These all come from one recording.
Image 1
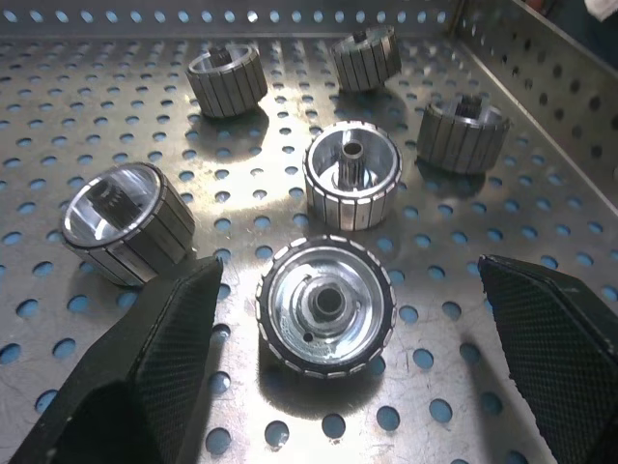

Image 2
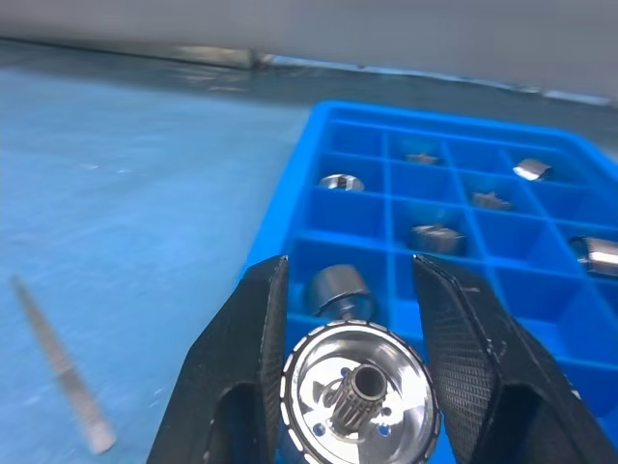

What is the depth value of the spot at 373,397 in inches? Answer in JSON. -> {"estimate_in": 3.6}
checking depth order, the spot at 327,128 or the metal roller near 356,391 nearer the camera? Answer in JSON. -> {"estimate": "metal roller near 356,391"}
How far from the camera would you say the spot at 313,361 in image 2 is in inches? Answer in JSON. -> {"estimate_in": 4.1}
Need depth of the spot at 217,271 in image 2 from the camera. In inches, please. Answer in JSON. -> {"estimate_in": 9.3}
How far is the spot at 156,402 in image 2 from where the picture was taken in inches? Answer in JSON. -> {"estimate_in": 6.5}
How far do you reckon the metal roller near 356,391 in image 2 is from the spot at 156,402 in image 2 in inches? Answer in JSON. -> {"estimate_in": 4.5}
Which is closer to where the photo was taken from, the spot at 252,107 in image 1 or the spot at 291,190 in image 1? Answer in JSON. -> {"estimate": "spot at 291,190 in image 1"}
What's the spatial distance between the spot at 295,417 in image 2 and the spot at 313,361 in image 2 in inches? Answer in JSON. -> {"estimate_in": 0.6}
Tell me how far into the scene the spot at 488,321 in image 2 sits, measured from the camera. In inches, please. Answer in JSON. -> {"estimate_in": 2.8}
